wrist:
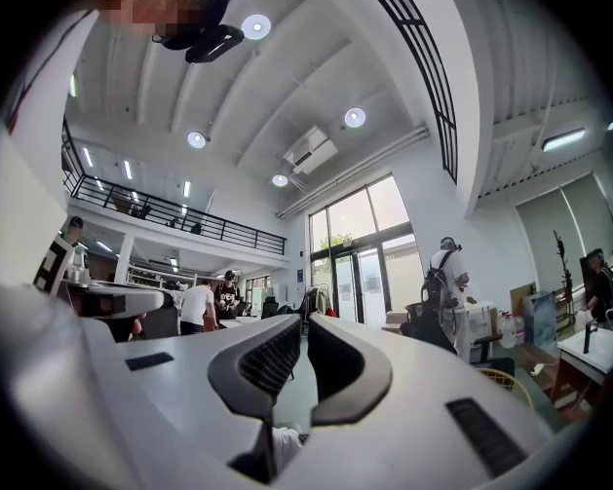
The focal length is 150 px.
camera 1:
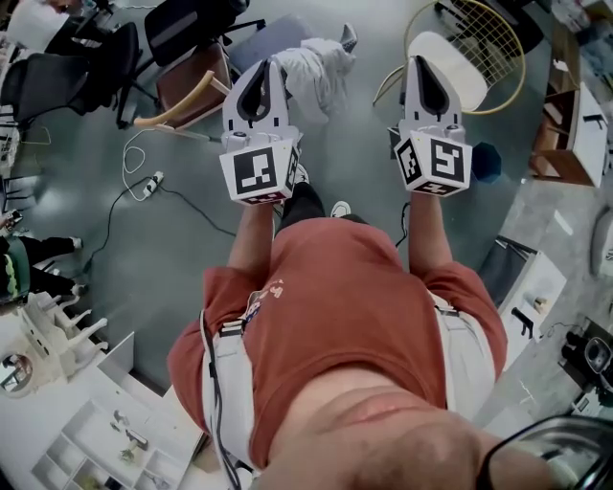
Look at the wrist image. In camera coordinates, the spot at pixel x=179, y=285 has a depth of 11.3 feet.
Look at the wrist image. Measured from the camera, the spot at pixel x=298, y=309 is 16.7 feet away.
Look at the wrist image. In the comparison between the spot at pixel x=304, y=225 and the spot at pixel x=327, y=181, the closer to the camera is the spot at pixel x=327, y=181.
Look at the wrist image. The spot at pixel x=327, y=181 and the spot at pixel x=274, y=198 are 9.9 feet apart.
